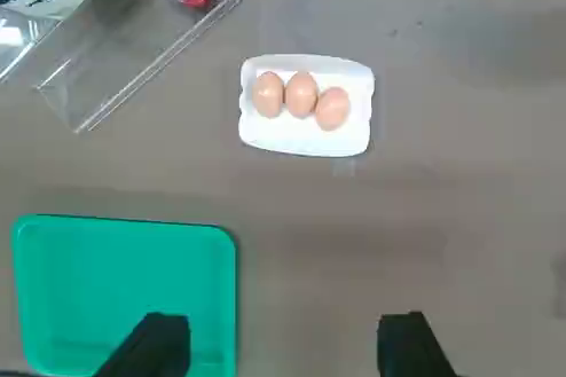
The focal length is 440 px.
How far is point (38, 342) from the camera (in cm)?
68.3
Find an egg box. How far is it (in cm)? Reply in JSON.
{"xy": [306, 103], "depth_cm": 57.1}
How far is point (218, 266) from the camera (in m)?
0.649
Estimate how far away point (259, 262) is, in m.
0.659
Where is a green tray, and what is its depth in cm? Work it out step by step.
Position in the image: (123, 292)
Opposite edges: (16, 294), (238, 309)
Span in pixels = √((238 − 16)² + (309 − 294)²) = 223 px
Actual span ≈ 34.0 cm
Depth = focal length × actual span / span in pixels = 440 × 34.0 / 223 = 67.1 cm
